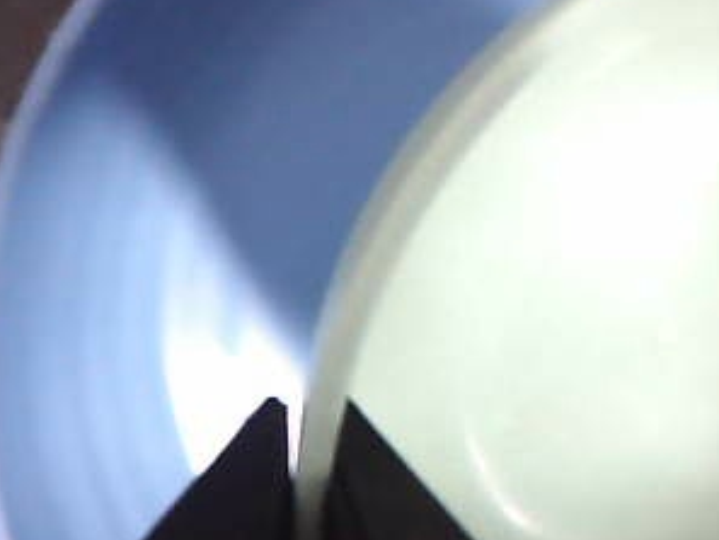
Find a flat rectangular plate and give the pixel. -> The camera can't see the flat rectangular plate from here.
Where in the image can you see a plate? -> <173, 139>
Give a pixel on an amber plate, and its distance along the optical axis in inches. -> The camera can't see the amber plate from here.
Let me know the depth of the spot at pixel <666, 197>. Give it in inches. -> 6.2in.
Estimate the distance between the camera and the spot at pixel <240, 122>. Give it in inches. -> 7.0in.
